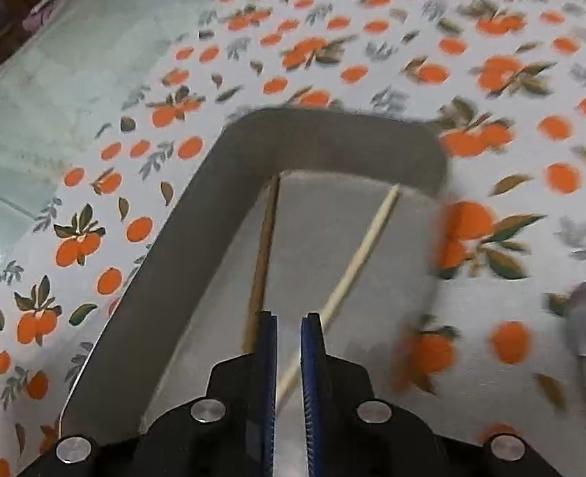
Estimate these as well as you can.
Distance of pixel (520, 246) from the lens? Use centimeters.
Approximately 20.0 cm
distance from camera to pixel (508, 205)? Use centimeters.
Approximately 21.3 cm
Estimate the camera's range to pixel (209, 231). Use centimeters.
Approximately 23.4 cm
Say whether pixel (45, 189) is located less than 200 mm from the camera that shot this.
No
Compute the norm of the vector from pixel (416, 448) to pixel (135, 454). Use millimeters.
Approximately 51 mm
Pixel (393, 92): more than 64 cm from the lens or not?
No
